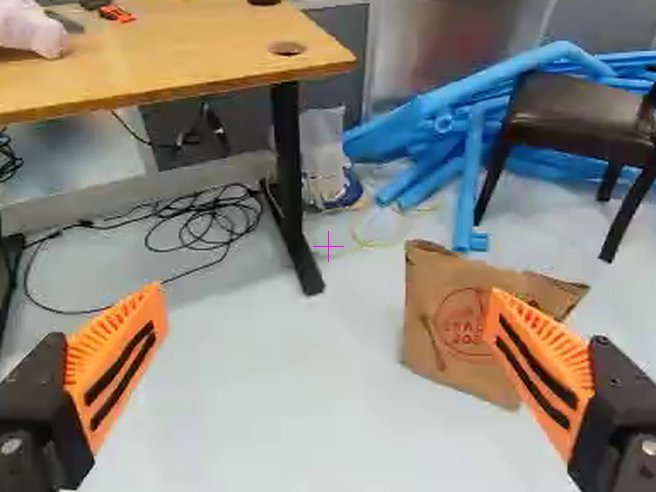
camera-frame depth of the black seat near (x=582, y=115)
1.19 m
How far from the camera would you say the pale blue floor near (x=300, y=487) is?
0.90 m
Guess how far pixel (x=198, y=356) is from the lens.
1.11 m
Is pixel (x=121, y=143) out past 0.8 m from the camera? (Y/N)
Y
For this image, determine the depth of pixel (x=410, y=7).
1.40 m
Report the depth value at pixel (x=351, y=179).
1.51 m
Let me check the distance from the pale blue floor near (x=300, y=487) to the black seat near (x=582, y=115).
1.25 m
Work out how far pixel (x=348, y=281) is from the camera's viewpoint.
1.30 m
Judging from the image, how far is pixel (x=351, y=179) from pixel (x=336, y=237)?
0.24 m
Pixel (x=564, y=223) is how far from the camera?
1.51 m
